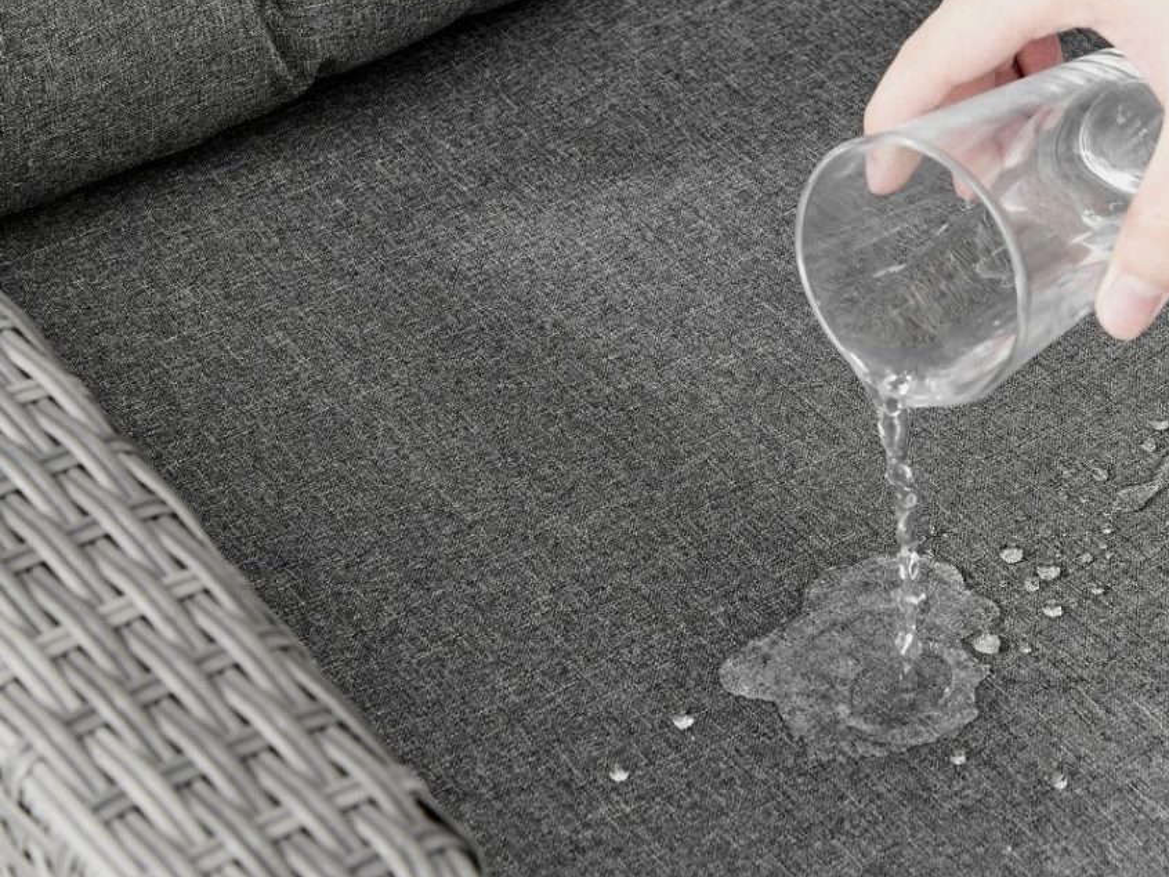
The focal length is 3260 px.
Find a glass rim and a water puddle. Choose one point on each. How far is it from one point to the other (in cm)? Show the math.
Glass rim: at (980, 194), depth: about 83.4 cm
Water puddle: at (867, 663), depth: about 97.8 cm
Offset across the image: about 13.5 cm
Depth offset = 97.8 - 83.4 = 14.4 cm
Distance = sqrt(offset across the image^2 + depth offset^2) = sqrt(13.5^2 + 14.4^2) = 19.7 cm
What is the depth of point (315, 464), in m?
1.03
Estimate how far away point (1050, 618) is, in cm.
98.4
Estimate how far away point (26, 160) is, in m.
1.07
